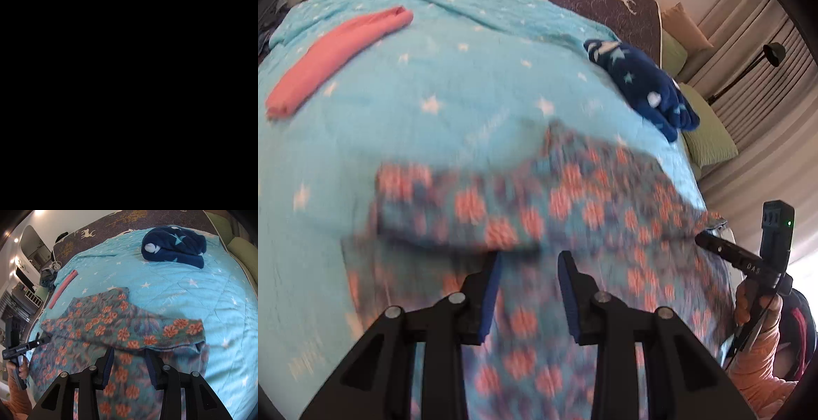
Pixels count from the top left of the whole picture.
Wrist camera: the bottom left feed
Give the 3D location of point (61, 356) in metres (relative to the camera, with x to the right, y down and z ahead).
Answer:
(-0.154, 0.074, 0.175)

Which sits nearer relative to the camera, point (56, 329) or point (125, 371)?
point (125, 371)

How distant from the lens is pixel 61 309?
313 mm

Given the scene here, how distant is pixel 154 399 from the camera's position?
87 millimetres

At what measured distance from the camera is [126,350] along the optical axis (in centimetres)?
12.7

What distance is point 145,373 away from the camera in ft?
0.353

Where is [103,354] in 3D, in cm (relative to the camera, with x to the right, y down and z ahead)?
(-4.1, 4.7, 14.3)

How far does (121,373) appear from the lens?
11.8cm

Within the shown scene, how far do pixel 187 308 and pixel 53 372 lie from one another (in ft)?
1.012

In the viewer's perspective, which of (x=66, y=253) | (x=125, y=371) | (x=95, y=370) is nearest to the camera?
(x=95, y=370)

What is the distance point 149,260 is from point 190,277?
13.1cm

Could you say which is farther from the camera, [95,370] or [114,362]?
[114,362]

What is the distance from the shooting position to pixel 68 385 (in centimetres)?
5.4

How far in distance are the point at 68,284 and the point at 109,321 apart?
484 millimetres

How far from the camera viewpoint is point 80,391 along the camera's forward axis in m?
0.049

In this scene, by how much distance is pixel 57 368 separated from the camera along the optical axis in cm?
16.2

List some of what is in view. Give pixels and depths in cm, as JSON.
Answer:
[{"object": "folded navy star garment", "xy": [174, 245], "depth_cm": 18.2}]

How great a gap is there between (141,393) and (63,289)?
1.944 feet
